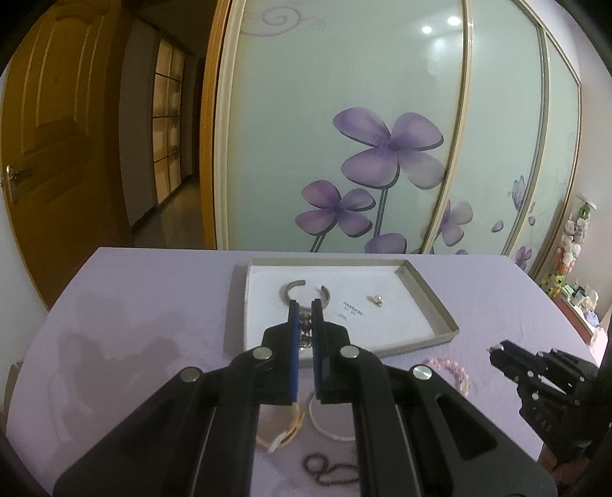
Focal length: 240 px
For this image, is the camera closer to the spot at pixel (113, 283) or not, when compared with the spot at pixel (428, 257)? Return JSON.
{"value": true}

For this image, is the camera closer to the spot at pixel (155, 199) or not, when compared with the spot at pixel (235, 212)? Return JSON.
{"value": false}

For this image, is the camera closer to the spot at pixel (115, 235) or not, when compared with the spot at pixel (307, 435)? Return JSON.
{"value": false}

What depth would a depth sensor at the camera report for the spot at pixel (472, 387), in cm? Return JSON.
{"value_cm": 21.2}

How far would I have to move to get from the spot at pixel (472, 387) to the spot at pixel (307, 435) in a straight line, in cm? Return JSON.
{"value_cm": 22.3}

